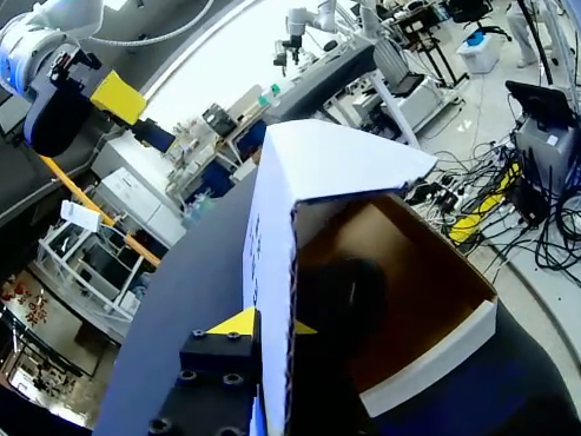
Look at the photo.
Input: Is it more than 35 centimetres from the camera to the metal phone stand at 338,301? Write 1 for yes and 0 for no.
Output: 0
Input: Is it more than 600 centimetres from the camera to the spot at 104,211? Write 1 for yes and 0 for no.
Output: 0
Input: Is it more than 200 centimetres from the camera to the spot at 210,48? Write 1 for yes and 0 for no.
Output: 1
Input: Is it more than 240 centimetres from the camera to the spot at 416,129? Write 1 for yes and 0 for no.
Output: 0
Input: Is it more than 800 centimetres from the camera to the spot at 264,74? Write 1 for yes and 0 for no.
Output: 0
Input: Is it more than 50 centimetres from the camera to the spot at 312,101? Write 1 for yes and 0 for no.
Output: 1
